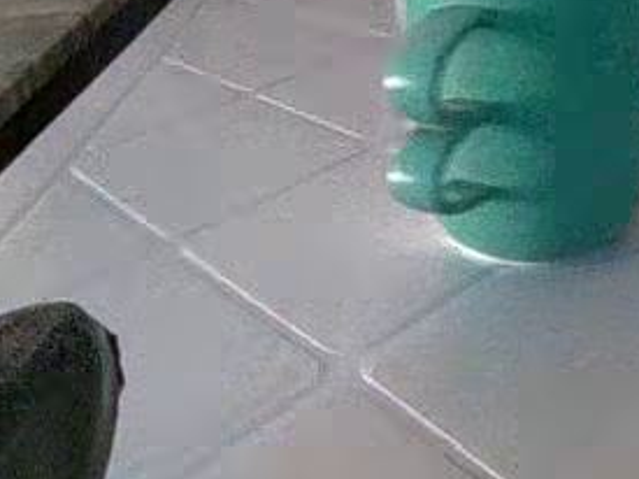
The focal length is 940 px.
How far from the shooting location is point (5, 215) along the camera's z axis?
1.269 ft

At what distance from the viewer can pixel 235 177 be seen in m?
0.39

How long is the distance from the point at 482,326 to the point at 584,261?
0.05 m

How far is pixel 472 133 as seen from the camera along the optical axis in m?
0.27

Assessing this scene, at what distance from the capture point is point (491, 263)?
302 mm

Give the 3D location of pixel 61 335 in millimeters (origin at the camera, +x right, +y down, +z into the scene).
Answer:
(-24, 9, 89)

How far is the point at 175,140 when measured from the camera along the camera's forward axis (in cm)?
44.0

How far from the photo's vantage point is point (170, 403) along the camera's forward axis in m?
0.25

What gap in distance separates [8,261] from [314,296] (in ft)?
0.40

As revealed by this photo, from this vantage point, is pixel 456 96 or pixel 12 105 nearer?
pixel 456 96

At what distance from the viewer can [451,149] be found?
0.861ft

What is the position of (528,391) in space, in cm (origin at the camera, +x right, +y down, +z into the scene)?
(5.5, 4.0, 24.2)

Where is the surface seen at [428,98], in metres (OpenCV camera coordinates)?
(0.029, -0.036, 0.248)

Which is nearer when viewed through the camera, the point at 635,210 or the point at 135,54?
the point at 635,210

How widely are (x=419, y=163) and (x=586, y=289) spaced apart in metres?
0.07

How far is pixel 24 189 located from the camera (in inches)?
16.09

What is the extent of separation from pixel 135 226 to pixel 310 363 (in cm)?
12.3

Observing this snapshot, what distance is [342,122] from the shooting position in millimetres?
437

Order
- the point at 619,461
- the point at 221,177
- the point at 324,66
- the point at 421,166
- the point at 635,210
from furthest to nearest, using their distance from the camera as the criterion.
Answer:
the point at 324,66
the point at 221,177
the point at 635,210
the point at 421,166
the point at 619,461

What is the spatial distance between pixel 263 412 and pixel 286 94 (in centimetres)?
26.6

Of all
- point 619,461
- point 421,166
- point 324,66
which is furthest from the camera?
point 324,66

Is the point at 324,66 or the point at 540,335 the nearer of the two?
the point at 540,335

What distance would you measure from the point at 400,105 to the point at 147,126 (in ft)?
0.78
